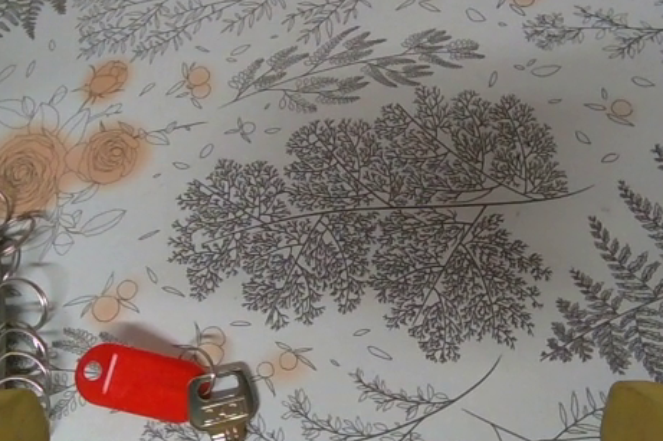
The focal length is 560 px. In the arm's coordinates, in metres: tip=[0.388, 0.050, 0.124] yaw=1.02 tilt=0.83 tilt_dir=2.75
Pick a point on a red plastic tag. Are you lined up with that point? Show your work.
Red plastic tag: pixel (134, 374)
Spot straight below the gripper: (375, 414)
Gap right in the image ≈ -0.085 m
Gap up in the image ≈ 0.014 m
Image right, in the arm's axes = (cos(yaw), sin(yaw)) = (cos(1.02), sin(1.02)) = (0.523, 0.852)
Image up, in the arm's axes = (-sin(yaw), cos(yaw)) = (-0.852, 0.523)
Move = gap right * image right + gap up * image up = -0.085 * (0.523, 0.852) + 0.014 * (-0.852, 0.523) = (-0.056, -0.065) m
New position = tip + move = (0.388, 0.050) + (-0.056, -0.065) = (0.332, -0.015) m
Distance to move = sqrt((-0.056)^2 + (-0.065)^2) = 0.086 m
Lined up (within 0.02 m)? 0.086 >= 0.02, so no
